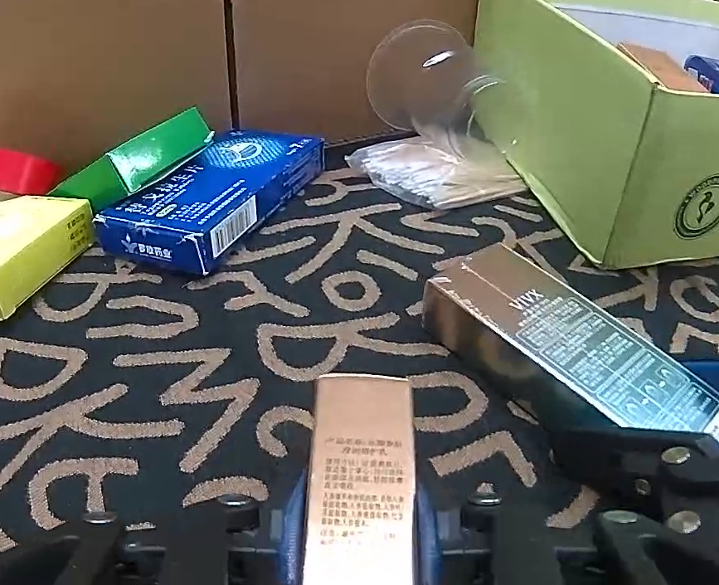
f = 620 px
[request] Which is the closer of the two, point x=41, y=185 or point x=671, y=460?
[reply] Point x=671, y=460.
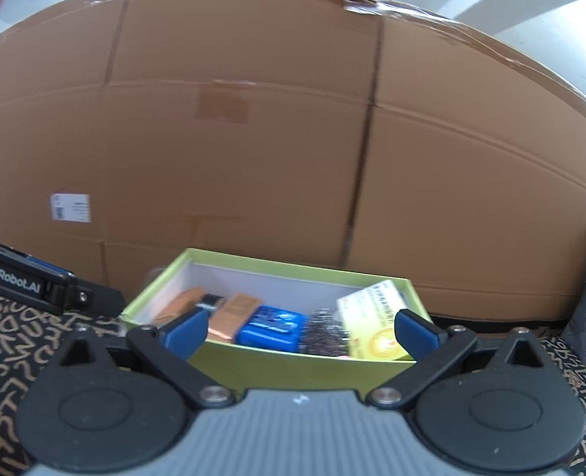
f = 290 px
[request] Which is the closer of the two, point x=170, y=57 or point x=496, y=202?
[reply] Point x=170, y=57.
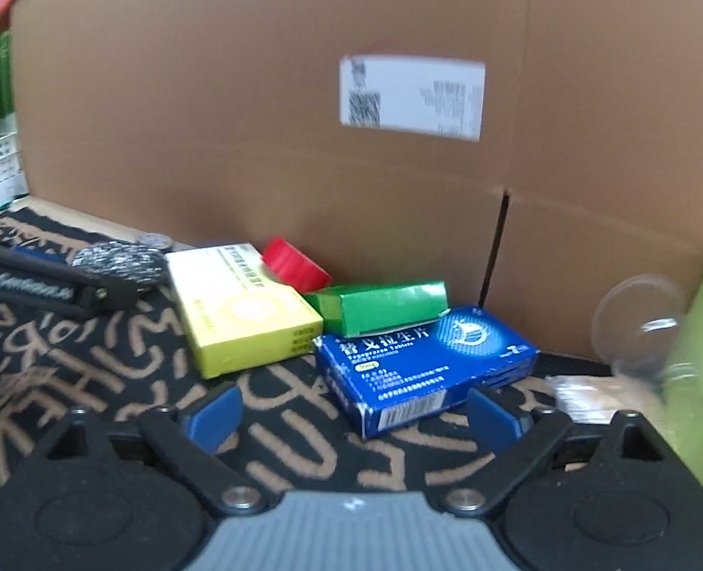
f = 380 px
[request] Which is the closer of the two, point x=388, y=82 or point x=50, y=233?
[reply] Point x=388, y=82.
